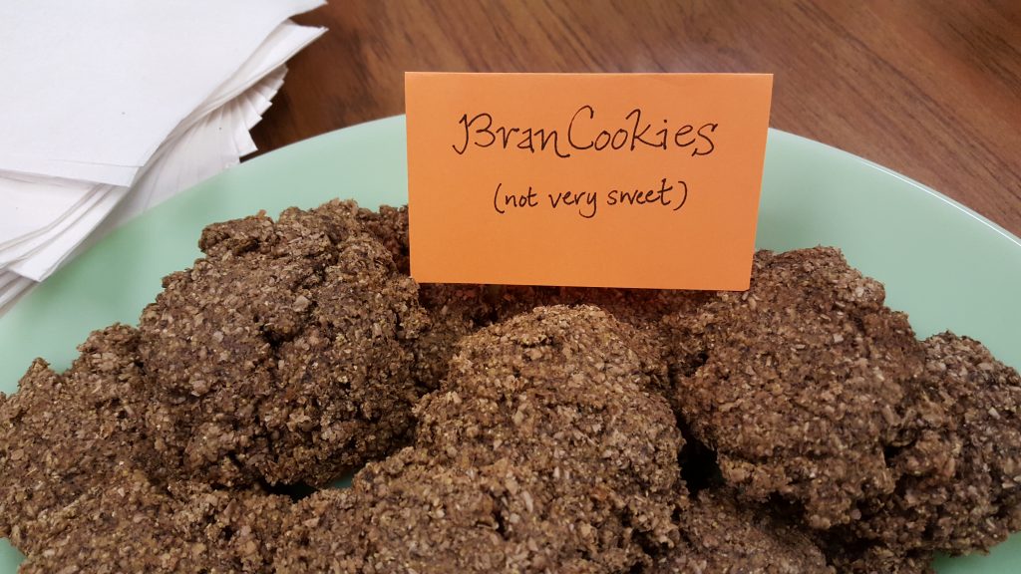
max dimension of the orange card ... 3 in
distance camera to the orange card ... 9 in
